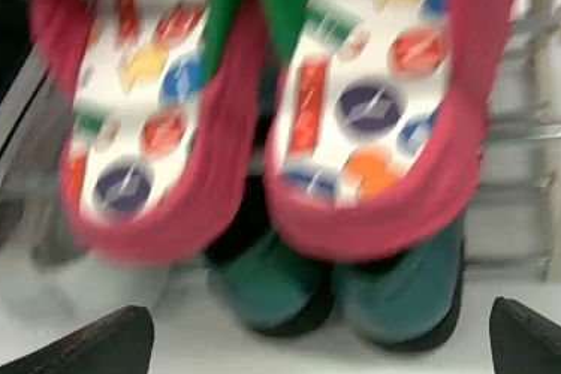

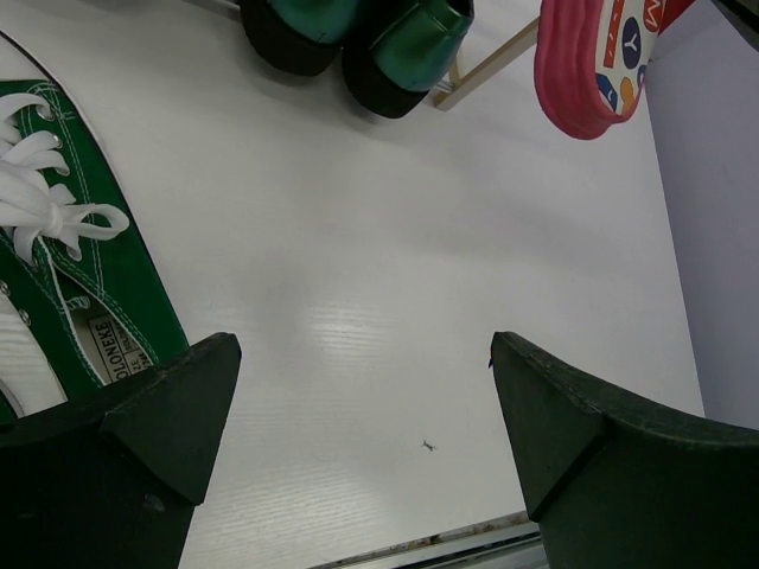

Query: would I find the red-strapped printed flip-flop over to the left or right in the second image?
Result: right
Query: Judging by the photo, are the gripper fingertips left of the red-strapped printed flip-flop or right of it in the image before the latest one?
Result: right
